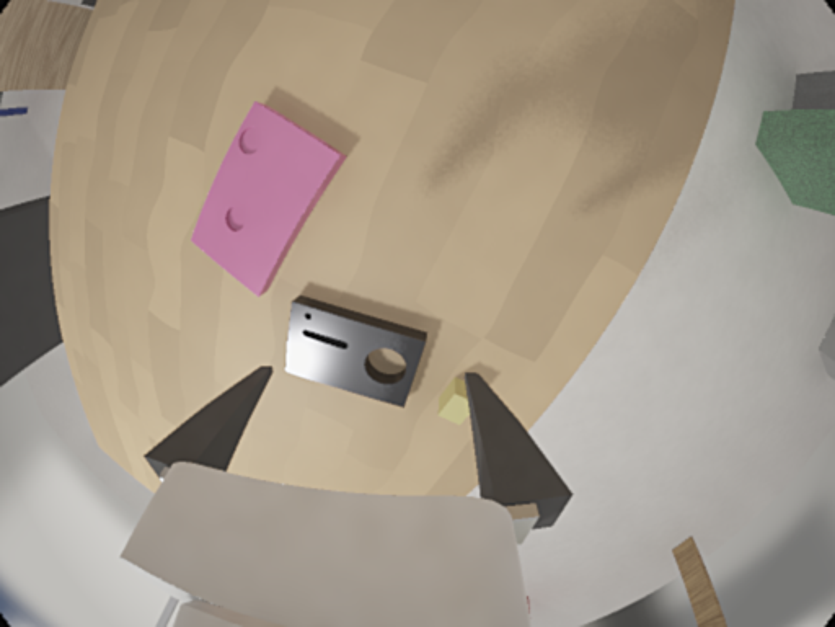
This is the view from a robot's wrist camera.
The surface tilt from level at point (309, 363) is 0 deg.
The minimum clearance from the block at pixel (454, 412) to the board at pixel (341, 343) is 2.9 cm.
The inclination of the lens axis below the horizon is 66 deg.
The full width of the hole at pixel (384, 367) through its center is 3.6 cm.
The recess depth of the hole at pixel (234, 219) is 0.5 cm.
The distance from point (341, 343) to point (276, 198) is 13.1 cm.
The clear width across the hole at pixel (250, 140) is 2.3 cm.
